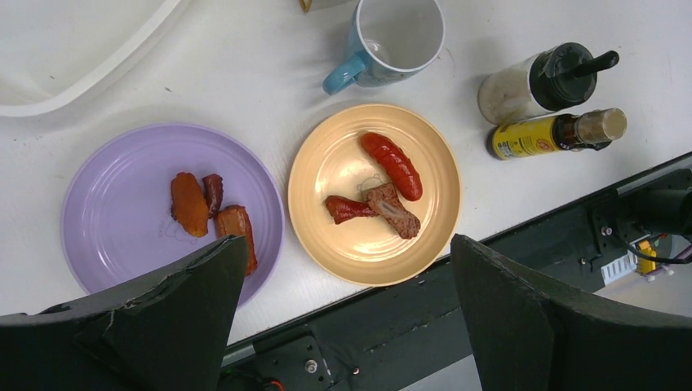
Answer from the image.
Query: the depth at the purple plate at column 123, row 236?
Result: Looking through the camera, the purple plate at column 123, row 236 is about 34.2 centimeters away.
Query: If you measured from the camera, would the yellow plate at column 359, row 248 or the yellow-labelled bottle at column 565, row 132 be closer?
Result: Looking at the yellow plate at column 359, row 248 and the yellow-labelled bottle at column 565, row 132, what sits nearer the lens is the yellow-labelled bottle.
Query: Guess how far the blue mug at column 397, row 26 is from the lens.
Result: The camera's distance to the blue mug at column 397, row 26 comes out to 35.5 centimeters.
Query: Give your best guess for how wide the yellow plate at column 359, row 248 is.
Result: Edge to edge, the yellow plate at column 359, row 248 spans 19.7 centimeters.
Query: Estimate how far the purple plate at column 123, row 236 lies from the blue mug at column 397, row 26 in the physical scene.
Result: As the crow flies, the blue mug at column 397, row 26 to the purple plate at column 123, row 236 is 34.2 centimeters.
